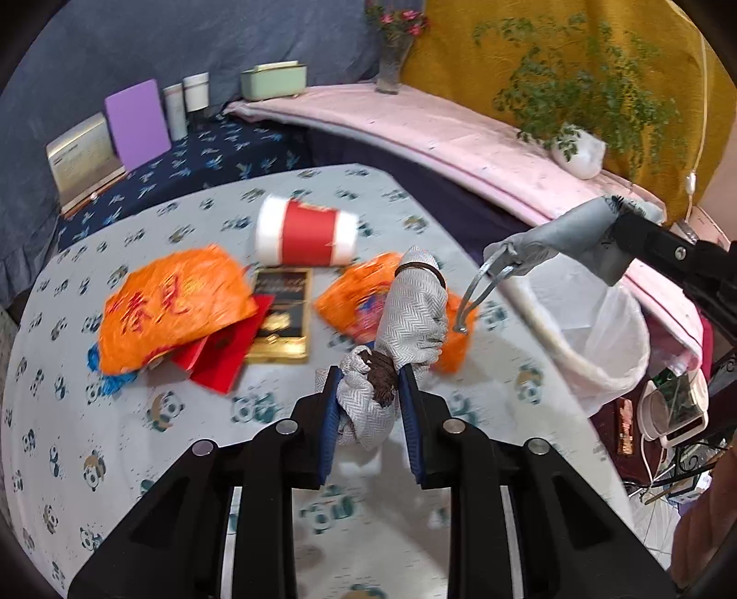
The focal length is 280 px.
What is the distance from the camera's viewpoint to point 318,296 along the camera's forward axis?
255 millimetres

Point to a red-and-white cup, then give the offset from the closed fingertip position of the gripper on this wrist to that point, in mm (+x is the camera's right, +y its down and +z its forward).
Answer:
(307, 231), offset (-54, -94, 109)

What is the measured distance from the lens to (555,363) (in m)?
0.232

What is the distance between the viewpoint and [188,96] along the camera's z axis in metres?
0.576

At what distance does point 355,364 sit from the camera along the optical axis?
11.7 centimetres

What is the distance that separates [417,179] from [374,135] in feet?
0.570

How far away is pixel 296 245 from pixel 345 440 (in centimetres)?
17.9

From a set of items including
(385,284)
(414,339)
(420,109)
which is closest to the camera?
(414,339)

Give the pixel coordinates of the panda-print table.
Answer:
(114, 443)

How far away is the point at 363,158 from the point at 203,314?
25.81 inches

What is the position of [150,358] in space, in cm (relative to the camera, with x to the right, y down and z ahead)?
(-15.3, 4.1, 15.1)

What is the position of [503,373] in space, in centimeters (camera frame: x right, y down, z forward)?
(11.5, 6.4, 21.8)

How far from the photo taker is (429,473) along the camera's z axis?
0.062 meters

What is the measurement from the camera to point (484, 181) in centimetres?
41.0

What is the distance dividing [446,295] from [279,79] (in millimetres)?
891

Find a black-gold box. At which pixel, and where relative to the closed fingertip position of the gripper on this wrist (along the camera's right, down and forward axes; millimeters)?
[283, 317], offset (-69, -20, 91)

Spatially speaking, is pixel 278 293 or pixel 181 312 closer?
pixel 181 312

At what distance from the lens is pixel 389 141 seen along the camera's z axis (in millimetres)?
475

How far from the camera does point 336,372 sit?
0.363 ft

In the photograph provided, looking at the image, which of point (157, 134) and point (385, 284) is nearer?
point (385, 284)
